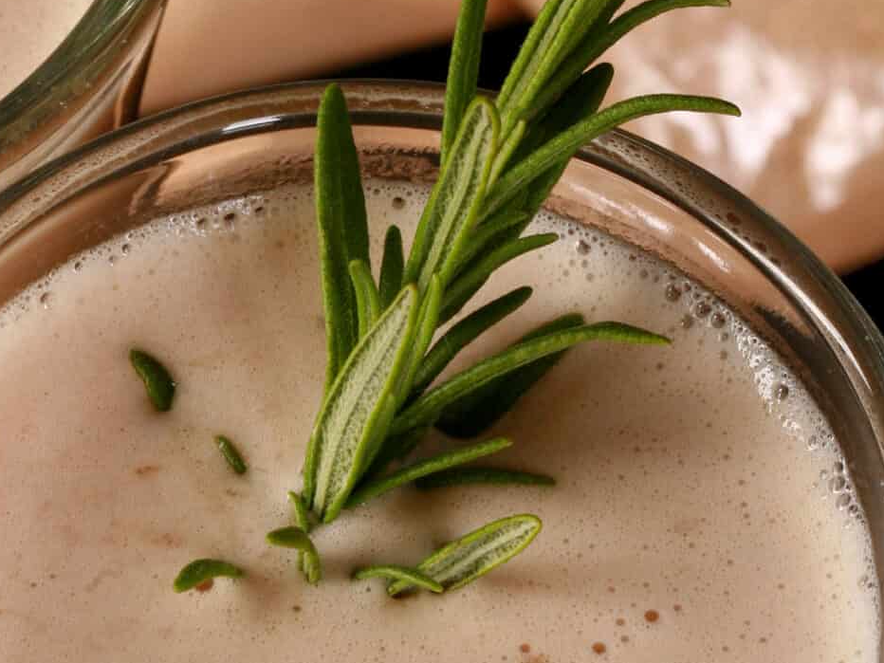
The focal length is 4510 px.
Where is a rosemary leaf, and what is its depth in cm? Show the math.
Location: (340, 224)
Endpoints: (334, 379), (337, 87)
Size in pixels = sqrt((337 - 334)**2 + (379 - 87)**2) = 292 px
Physical size ~ 2.1 cm
Depth = focal length * physical size / size in pixels = 4510 * 2.1 / 292 = 32.4 cm
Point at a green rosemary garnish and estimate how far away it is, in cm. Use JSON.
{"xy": [466, 250], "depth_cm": 31.4}
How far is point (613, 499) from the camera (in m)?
0.32
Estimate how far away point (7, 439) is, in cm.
32.4
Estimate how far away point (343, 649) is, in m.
0.31
